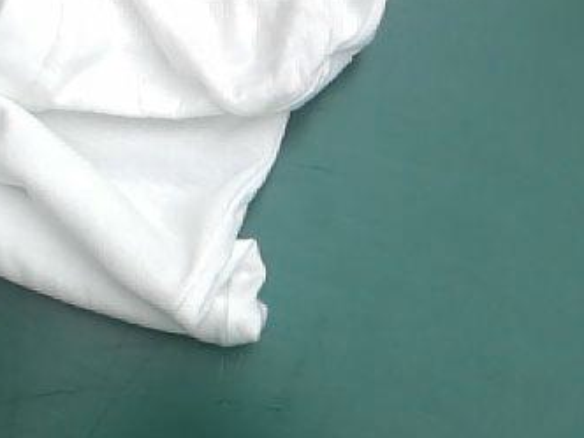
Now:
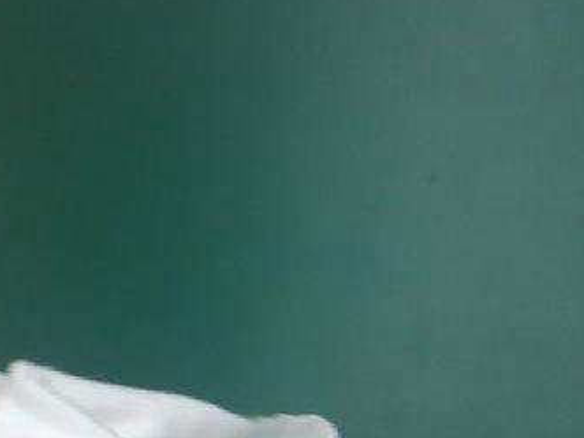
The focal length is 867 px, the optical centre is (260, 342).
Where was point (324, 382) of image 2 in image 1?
out of view
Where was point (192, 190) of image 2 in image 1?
out of view
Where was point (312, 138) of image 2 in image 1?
out of view
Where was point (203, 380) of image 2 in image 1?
out of view
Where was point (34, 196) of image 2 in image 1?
out of view
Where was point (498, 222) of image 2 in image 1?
out of view
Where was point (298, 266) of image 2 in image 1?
out of view
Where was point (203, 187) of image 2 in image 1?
out of view
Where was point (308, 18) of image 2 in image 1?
out of view
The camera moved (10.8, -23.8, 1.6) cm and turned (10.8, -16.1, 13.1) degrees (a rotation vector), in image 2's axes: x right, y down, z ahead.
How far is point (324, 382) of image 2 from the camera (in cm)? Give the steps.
Match in image 1: out of view, so can't triangulate
Depth by eye ≈ 32.5 cm
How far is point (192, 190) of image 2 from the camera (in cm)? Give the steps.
Match in image 1: out of view, so can't triangulate
Depth by eye ≈ 34.8 cm
